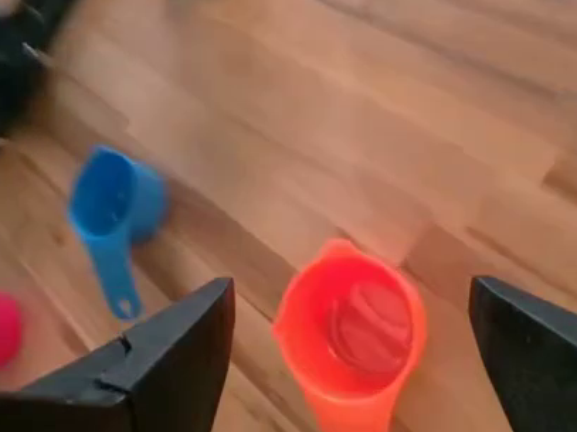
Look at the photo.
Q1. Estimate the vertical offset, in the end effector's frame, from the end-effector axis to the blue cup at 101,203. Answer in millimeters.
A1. Down 77 millimeters

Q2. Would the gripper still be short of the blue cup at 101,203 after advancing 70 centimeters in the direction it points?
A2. No

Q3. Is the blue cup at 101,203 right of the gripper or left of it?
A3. Left

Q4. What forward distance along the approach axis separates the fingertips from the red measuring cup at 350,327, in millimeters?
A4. 174 millimeters

